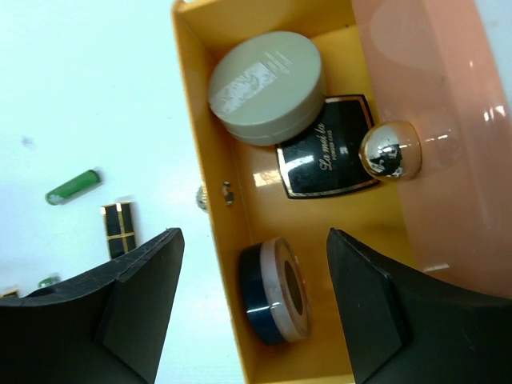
Which is closer to the gripper's fingertips, the glossy black compact at (324, 164) or the orange drawer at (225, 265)?
Options: the glossy black compact | the orange drawer

the orange drawer

Is the chrome ball less than 200 mm from where the fingers end?
Options: Yes | No

Yes

Relative to the hand, does the blue compact at (274, 300) fall on the left or right?
Options: right | left

right

What depth does the camera see the round compact at (266, 87) at?
Options: 190 mm | 97 mm

190 mm

From the jaws, how far left or right is the round compact at (266, 87)?

Right 7 mm.

